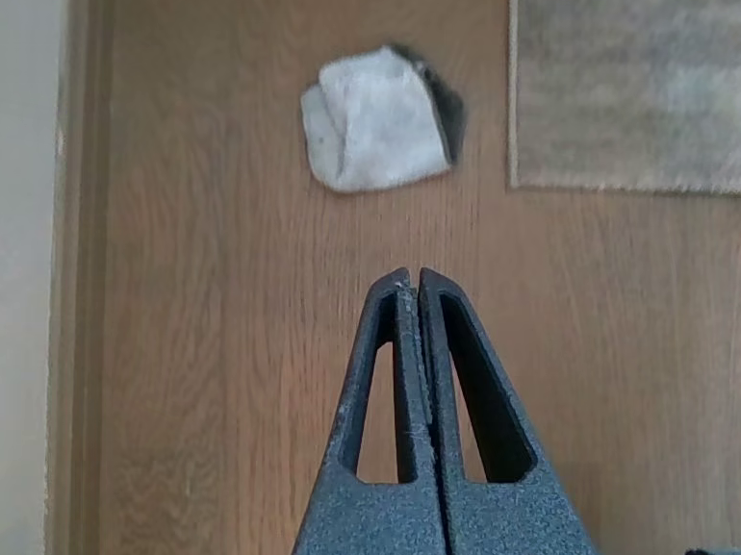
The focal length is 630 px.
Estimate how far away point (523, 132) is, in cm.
61.8
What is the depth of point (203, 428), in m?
0.619
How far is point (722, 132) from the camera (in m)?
0.615
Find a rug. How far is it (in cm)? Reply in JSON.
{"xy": [712, 80], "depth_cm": 61.5}
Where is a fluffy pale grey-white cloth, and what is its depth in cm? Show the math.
Position in the image: (374, 135)
Edge pixels: (306, 139), (437, 103)
Size in pixels = sqrt((437 - 306)^2 + (139 - 103)^2) = 136 px
True size: about 12.6 cm
Depth = focal length * true size / size in pixels = 630 * 12.6 / 136 = 58.4 cm
